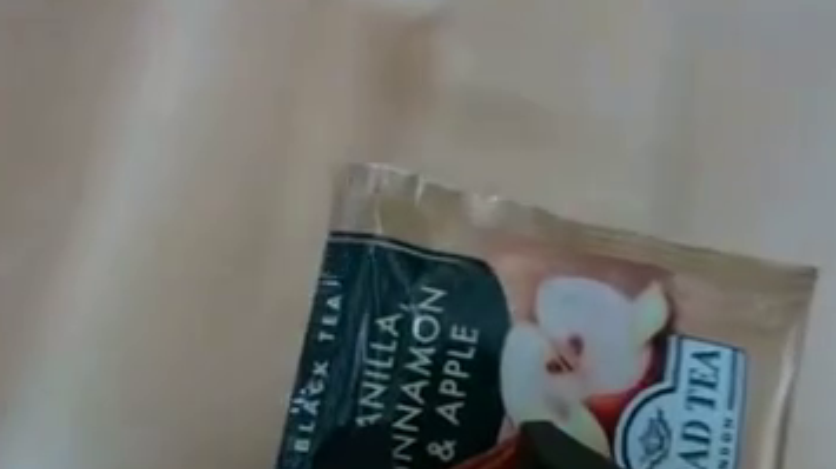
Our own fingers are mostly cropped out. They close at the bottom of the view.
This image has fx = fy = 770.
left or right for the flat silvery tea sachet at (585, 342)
I'm going with right.

